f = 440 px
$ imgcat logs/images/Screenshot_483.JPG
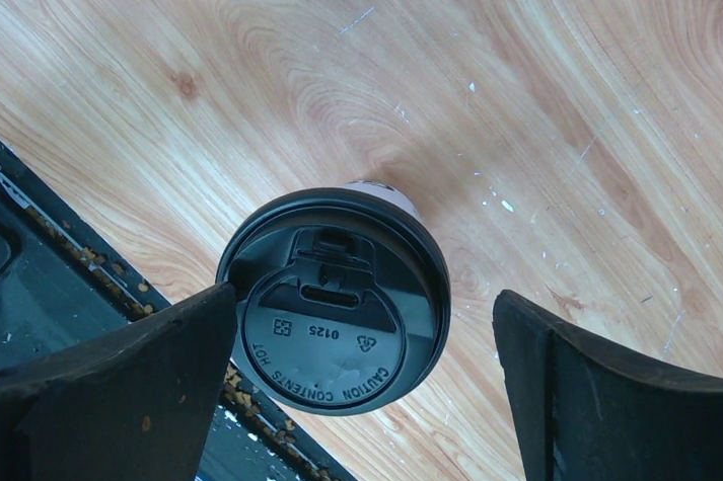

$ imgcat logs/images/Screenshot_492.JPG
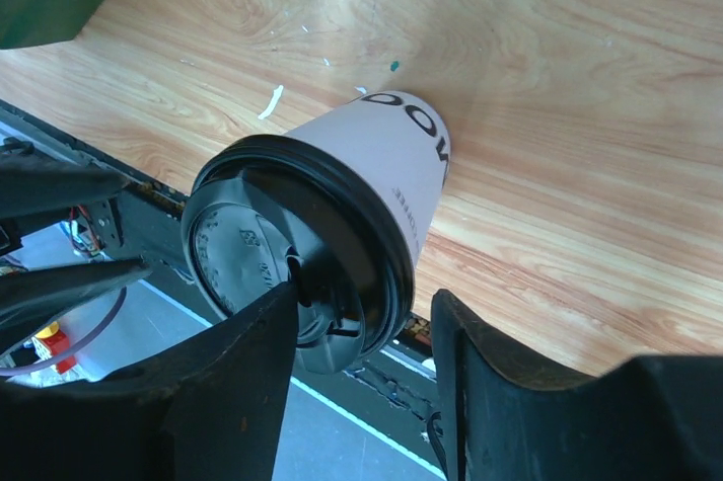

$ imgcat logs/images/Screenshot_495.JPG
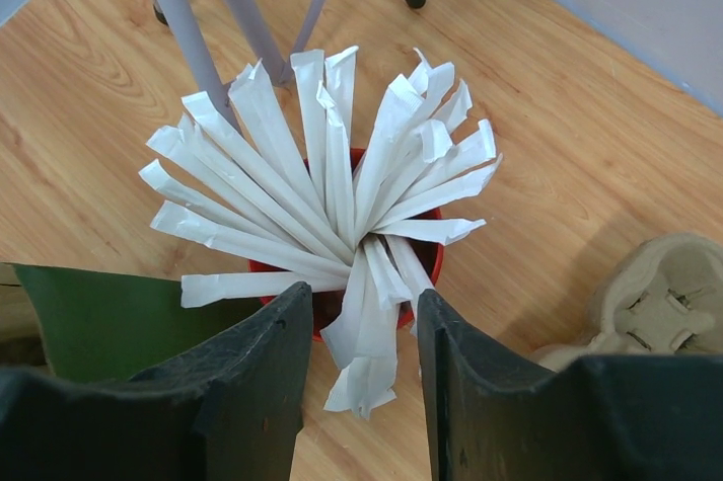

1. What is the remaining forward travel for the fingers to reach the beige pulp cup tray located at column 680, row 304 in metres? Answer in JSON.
{"result_m": 0.089}
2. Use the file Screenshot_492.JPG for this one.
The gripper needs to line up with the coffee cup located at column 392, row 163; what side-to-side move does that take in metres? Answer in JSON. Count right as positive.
{"right_m": 0.010}
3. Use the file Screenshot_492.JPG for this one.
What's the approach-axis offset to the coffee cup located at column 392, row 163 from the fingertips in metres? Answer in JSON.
{"result_m": 0.038}
